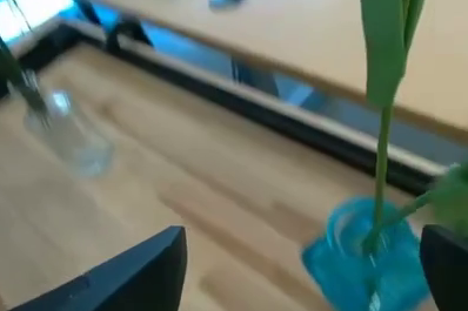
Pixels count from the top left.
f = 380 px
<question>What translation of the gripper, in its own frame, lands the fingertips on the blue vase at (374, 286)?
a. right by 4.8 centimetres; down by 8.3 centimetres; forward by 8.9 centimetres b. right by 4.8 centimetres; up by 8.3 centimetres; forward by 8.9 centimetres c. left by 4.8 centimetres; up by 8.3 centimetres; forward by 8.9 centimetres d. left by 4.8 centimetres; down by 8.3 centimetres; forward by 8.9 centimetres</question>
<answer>a.</answer>
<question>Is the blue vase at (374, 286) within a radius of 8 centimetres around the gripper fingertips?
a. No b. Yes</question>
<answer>a.</answer>
